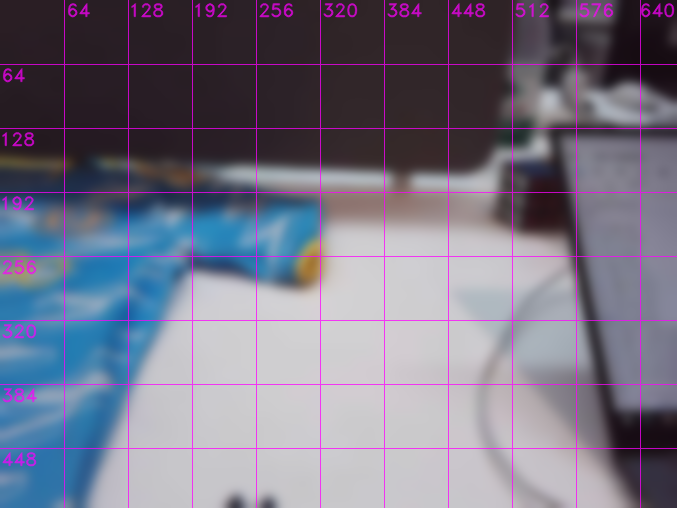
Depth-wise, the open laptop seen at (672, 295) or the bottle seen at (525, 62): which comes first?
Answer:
open laptop
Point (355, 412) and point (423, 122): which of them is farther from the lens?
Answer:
point (423, 122)
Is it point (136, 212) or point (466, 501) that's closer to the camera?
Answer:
point (466, 501)
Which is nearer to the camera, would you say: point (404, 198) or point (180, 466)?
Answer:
point (180, 466)
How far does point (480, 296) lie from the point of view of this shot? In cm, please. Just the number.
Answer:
53.6
